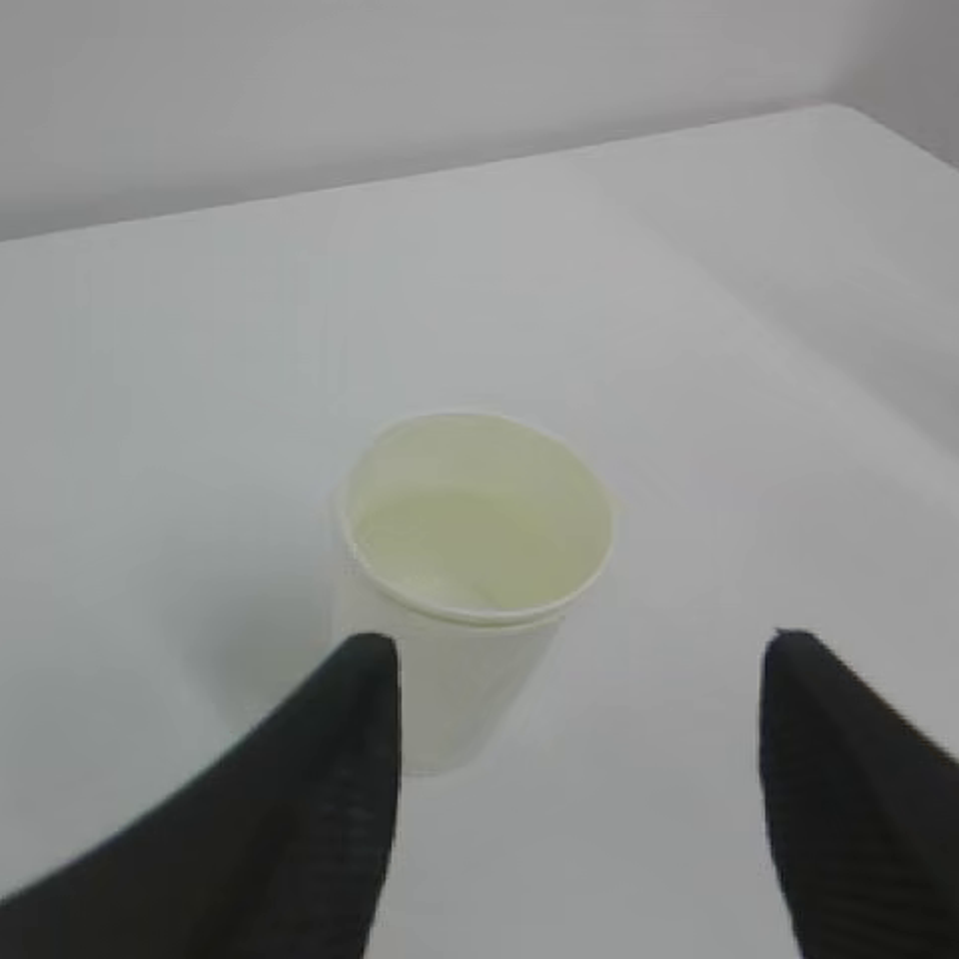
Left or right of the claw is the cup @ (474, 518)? Left
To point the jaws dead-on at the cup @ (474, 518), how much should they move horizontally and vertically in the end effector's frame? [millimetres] Left 30 mm, down 51 mm
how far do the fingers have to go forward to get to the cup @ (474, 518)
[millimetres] 162 mm
